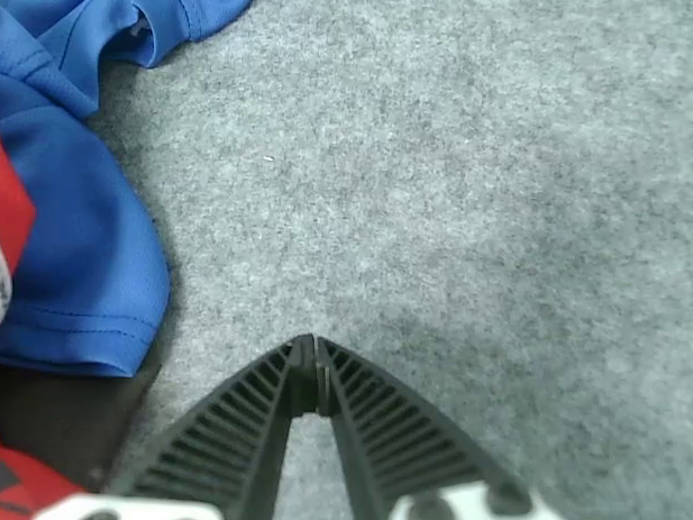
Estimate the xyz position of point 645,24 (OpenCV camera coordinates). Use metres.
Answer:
(0.115, -0.091, 0.196)

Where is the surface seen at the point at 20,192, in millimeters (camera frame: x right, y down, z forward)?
(-90, -19, 141)

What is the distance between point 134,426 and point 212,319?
0.040 meters

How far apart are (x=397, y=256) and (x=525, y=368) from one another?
54 mm

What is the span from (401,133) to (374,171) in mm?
19

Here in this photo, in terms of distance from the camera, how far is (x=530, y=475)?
14.4 cm

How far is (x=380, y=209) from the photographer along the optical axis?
18.0 centimetres

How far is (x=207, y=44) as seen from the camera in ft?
0.710

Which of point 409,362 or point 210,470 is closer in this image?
point 210,470

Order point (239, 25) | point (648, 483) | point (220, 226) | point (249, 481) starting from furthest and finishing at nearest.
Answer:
point (239, 25)
point (220, 226)
point (648, 483)
point (249, 481)

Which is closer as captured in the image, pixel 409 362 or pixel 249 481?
pixel 249 481

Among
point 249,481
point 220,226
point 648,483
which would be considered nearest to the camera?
point 249,481

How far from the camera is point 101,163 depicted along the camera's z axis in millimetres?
180

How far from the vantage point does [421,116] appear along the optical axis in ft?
0.630

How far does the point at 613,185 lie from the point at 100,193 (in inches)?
6.90

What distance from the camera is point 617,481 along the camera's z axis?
141mm

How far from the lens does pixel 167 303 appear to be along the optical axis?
6.66 inches

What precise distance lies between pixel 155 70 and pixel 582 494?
21.7cm

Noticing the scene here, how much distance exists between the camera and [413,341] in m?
0.162

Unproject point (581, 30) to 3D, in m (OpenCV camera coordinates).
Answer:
(0.091, -0.089, 0.199)

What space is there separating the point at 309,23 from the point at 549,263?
139 millimetres

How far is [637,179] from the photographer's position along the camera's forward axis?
0.173 meters
